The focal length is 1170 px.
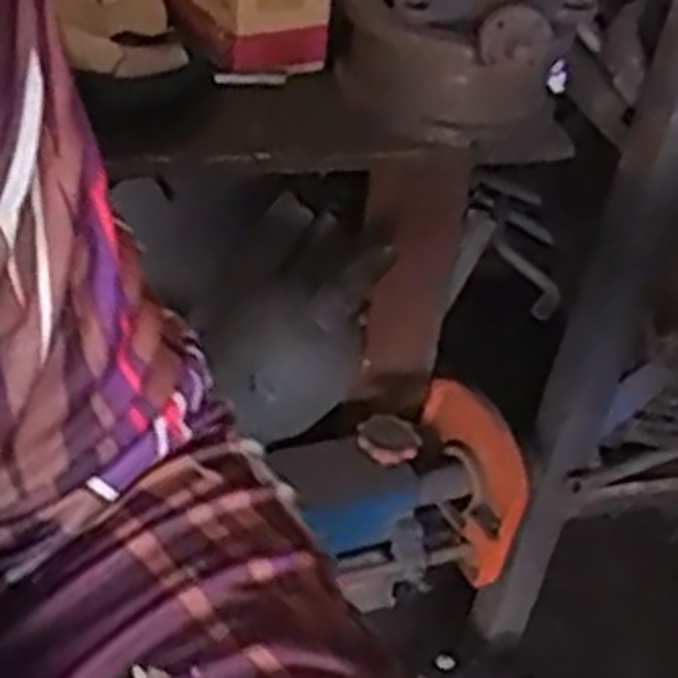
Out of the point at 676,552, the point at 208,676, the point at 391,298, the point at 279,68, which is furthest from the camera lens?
the point at 676,552

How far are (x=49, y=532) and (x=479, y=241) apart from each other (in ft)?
4.131

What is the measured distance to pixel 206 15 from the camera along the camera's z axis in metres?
1.148

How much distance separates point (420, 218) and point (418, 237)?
0.033 metres

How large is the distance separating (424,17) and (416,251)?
29.4 cm

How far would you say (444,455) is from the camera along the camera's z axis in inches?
52.04

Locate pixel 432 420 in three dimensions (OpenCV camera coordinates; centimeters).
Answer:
(10.7, 9.4, 135.3)

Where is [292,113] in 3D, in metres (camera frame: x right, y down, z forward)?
(-0.046, -0.221, 1.135)

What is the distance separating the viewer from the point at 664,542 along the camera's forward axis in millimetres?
1634

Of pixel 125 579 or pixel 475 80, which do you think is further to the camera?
pixel 475 80

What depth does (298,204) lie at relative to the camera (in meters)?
1.391

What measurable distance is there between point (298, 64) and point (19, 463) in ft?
3.090

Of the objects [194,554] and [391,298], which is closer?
[194,554]

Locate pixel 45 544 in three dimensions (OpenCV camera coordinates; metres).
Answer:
(-0.077, 0.054, 0.304)

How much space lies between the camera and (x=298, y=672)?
269 mm

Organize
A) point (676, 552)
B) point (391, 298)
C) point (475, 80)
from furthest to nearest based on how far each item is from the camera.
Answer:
point (676, 552) → point (391, 298) → point (475, 80)

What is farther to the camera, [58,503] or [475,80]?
[475,80]

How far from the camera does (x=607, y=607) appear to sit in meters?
1.712

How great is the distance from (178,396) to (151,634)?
0.213 ft

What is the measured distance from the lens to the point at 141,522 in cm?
30.3

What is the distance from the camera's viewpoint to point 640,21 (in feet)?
3.636

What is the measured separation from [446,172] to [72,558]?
2.938ft

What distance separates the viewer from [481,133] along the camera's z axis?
3.664ft
